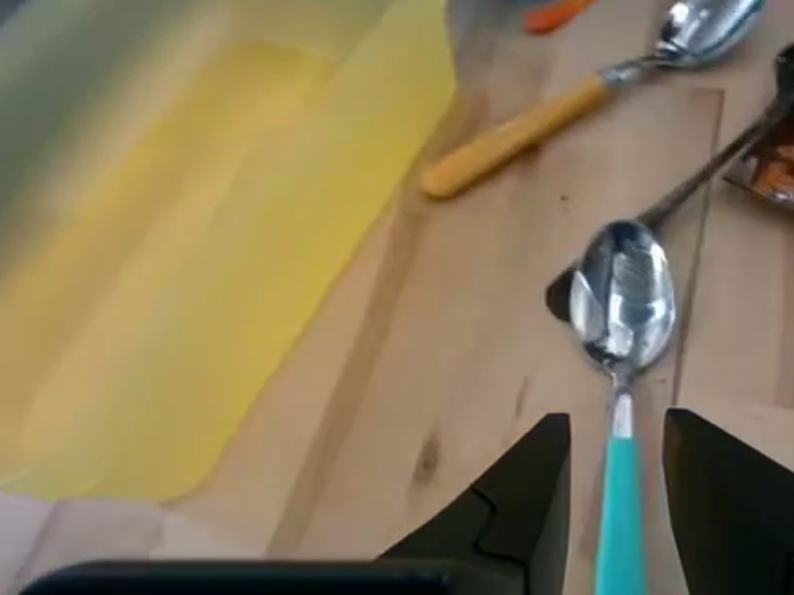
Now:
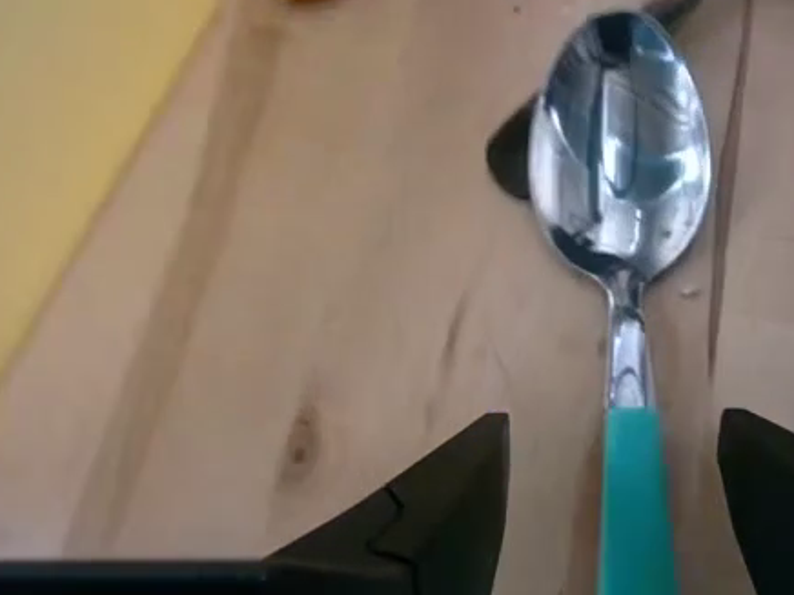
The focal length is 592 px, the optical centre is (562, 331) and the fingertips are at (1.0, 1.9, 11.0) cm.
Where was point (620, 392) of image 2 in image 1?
[617, 429]
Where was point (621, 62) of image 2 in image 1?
[624, 254]
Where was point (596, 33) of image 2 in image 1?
[610, 236]
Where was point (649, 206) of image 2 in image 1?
[637, 329]
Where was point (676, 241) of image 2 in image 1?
[652, 349]
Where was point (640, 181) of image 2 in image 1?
[632, 315]
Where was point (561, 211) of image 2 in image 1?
[587, 330]
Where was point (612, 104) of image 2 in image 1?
[618, 274]
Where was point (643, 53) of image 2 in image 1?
[636, 251]
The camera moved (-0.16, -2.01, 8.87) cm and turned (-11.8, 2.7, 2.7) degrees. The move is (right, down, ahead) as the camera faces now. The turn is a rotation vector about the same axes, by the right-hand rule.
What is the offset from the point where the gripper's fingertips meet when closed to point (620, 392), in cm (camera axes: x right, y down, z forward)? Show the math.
Match in image 1: (617, 429)
Lens distortion: small
Corrected for the turn = (617, 429) rotated by (11.8, -2.7, -2.7) degrees = (590, 304)
Disparity in y = 304 - 392 = -88 px
Pixels from centre = 304 - 331 = -27 px
Depth = (focal length * move down - pixels from centre * move ahead) / disparity = (592 * (-2.01) - (-27) * 8.87) / (-88) = (-1189.92 - (-239.49)) / (-88) = -950.43 / (-88) = 10.8 cm
Right of the camera = (x - centre x) * depth / focal length = (620 - 562) * 10.8 / 592 = 1.1 cm
Down from the camera = (y - centre y) * depth / focal length = (392 - 331) * 10.8 / 592 = 1.1 cm
From the fingertips = (right, down, depth) - fingertips = (1.1, 1.1, 10.8) - (1.0, 1.9, 11.0) = (0.1, -0.8, -0.2) cm
Between the fingers? yes
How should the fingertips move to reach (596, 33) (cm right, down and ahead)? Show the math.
Match in image 1: (610, 236)
Lens distortion: small
Corrected for the turn = (610, 236) rotated by (11.8, -2.7, -2.7) degrees = (576, 104)
Disparity in y = 104 - 33 = 71 px
Pixels from centre = 104 - 331 = -227 px
Depth = (focal length * move down - pixels from centre * move ahead) / disparity = (592 * (-2.01) - (-227) * 8.87) / 71 = (-1189.92 - (-2013.49)) / 71 = 823.57 / 71 = 11.6 cm
Right of the camera = (x - centre x) * depth / focal length = (596 - 562) * 11.6 / 592 = 0.7 cm
Down from the camera = (y - centre y) * depth / focal length = (33 - 331) * 11.6 / 592 = -5.8 cm
From the fingertips = (right, down, depth) - fingertips = (0.7, -5.8, 11.6) - (1.0, 1.9, 11.0) = (-0.3, -7.7, 0.6) cm
Between the fingers? no
